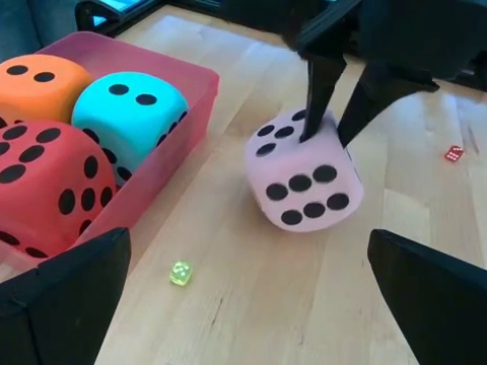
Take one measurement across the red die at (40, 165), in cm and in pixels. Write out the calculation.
True size ≈ 8.6 cm
Edges: (2, 240), (63, 123)
Apparent size = sqrt((63 - 2)^2 + (240 - 123)^2) = 132 px
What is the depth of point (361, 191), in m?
0.242
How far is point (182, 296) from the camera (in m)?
0.253
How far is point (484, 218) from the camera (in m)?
0.331
